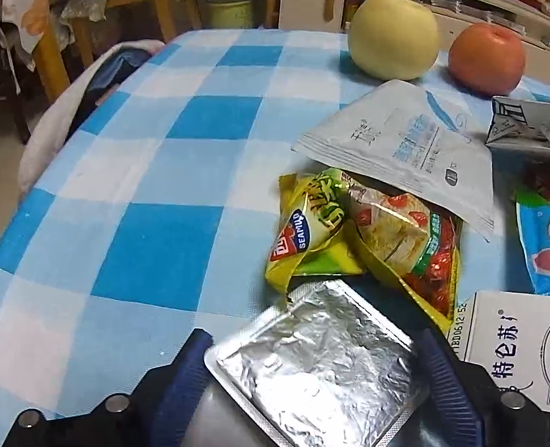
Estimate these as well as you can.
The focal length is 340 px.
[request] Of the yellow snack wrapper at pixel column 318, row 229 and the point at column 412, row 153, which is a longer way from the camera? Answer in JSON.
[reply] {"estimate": "point at column 412, row 153"}
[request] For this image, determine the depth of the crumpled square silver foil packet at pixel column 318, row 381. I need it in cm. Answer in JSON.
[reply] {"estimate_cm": 10.6}
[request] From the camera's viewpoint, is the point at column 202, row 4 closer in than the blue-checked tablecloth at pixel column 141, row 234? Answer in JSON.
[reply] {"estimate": false}
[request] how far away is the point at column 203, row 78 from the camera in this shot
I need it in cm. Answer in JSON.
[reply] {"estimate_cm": 26.6}
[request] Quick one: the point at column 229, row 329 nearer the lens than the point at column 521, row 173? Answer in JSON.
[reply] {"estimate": true}
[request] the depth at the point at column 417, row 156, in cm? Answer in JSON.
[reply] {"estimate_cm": 15.7}
